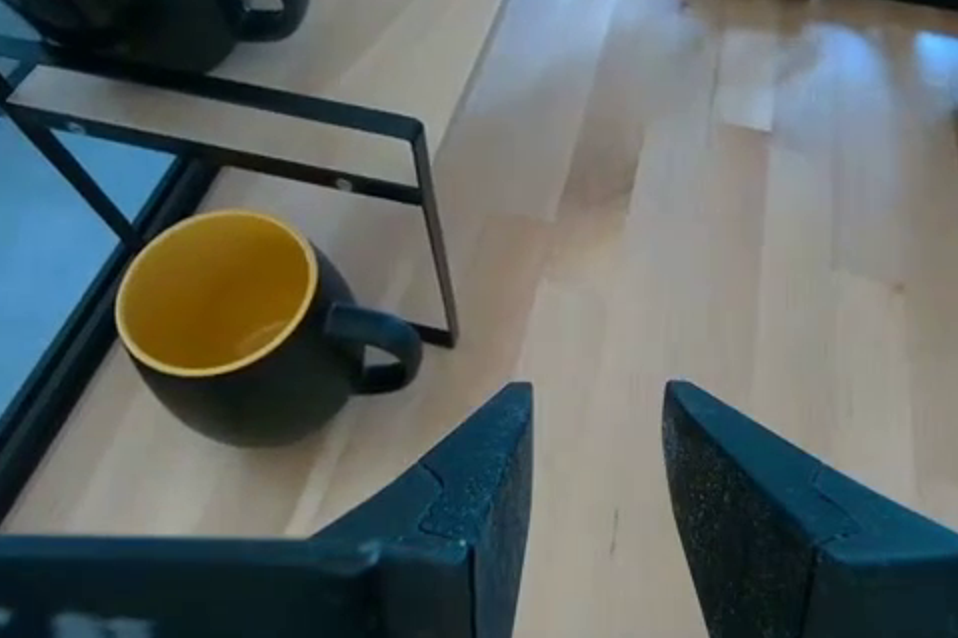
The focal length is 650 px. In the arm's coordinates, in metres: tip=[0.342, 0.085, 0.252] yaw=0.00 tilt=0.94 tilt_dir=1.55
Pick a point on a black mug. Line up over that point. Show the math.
Black mug: pixel (247, 333)
Where the gripper would land: (543, 614)
Offset right in the image ~ -0.160 m
Offset up in the image ~ 0.127 m
Image right, in the arm's axes = (cos(yaw), sin(yaw)) = (cos(0.00), sin(0.00)) = (1.000, 0.000)
Image up, in the arm's axes = (-sin(yaw), cos(yaw)) = (0.000, 1.000)
Move = offset right * image right + offset up * image up = -0.160 * (1.000, 0.000) + 0.127 * (0.000, 1.000) = (-0.160, 0.127) m
New position = tip + move = (0.342, 0.085) + (-0.160, 0.127) = (0.182, 0.212) m
Length of the move = sqrt((-0.160)**2 + 0.127**2) = 0.204 m
Lined up already (within 0.02 m)? 0.204 >= 0.02, so no
